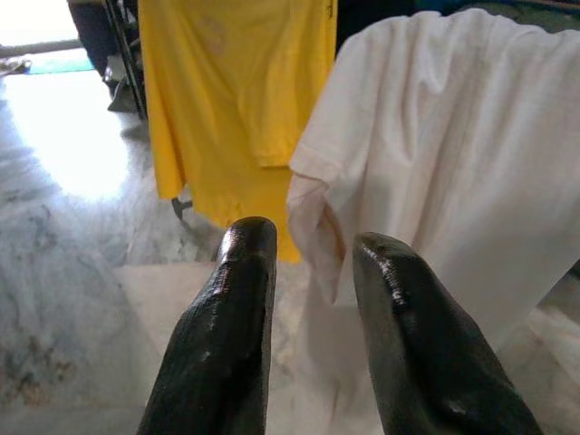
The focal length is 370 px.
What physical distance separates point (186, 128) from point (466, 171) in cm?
60.6

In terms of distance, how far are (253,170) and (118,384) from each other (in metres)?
0.543

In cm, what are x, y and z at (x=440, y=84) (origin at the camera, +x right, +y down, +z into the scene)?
(8.6, -7.7, 20.9)

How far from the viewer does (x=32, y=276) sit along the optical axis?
95.5 cm

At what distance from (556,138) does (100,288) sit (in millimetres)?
998

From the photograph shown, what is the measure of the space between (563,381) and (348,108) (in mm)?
915

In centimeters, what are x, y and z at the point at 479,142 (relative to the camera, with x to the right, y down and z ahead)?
(10.8, -4.3, 20.9)

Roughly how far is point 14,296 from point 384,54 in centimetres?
106.4

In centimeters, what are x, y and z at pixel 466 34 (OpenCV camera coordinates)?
(9.8, -10.2, 20.2)

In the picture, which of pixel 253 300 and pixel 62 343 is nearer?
pixel 253 300

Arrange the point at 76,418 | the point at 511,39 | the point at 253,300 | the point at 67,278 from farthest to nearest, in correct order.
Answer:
1. the point at 67,278
2. the point at 76,418
3. the point at 511,39
4. the point at 253,300

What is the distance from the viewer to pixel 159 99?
0.708 meters

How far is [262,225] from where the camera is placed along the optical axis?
94 millimetres

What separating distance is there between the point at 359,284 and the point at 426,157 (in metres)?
0.157

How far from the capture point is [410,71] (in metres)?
0.214

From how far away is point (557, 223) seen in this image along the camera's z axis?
0.203 m

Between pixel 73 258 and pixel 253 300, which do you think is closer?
pixel 253 300

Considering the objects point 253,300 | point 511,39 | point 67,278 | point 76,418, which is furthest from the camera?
point 67,278

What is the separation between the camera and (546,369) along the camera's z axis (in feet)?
2.690

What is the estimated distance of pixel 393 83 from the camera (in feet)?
0.714

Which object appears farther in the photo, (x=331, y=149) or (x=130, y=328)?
(x=130, y=328)

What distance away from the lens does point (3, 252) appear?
1.016 metres

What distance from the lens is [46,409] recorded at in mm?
744
